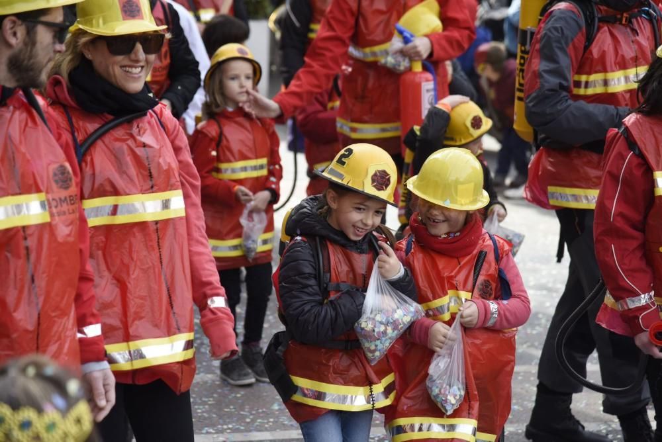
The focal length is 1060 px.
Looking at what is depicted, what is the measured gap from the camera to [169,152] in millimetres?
3398

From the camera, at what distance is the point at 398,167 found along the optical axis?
243 inches

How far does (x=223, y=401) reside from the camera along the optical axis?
556 centimetres

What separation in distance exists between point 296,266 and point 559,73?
1.67 m

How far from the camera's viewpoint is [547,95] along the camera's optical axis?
15.3ft

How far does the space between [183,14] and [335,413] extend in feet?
9.37

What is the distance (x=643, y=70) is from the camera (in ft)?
15.6

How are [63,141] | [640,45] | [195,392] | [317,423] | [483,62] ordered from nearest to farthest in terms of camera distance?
[63,141], [317,423], [640,45], [195,392], [483,62]

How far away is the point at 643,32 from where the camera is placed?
4.83m

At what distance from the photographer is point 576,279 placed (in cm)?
500

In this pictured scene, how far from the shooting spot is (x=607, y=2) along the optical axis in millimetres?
4668

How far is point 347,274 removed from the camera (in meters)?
3.81

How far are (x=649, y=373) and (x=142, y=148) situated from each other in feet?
7.20

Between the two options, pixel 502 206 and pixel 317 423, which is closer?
pixel 317 423

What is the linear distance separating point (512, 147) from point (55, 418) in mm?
10003

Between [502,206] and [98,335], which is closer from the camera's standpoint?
[98,335]

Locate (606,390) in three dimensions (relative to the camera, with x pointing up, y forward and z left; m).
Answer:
(-0.70, 4.37, -1.13)

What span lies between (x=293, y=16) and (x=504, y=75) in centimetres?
422

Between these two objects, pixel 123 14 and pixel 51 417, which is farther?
pixel 123 14

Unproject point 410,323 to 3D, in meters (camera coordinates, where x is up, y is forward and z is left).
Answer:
(-0.36, 3.75, -0.28)

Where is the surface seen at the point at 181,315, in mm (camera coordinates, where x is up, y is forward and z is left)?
(-298, 3355, 471)

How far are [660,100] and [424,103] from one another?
199 cm

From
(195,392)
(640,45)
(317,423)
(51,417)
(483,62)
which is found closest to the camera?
(51,417)
